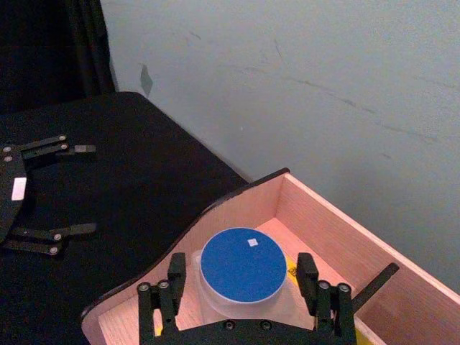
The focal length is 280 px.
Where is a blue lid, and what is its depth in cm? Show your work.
Pixel: (243, 262)
Edges: (205, 246), (282, 284)
Span in pixels = √((282 - 205)² + (284 - 246)²) = 86 px
True span ≈ 5.2 cm
Depth = focal length · true span / span in pixels = 280 · 5.2 / 86 = 16.9 cm
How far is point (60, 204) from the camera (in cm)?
39.2
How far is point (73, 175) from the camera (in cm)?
44.2
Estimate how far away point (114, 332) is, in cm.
18.8
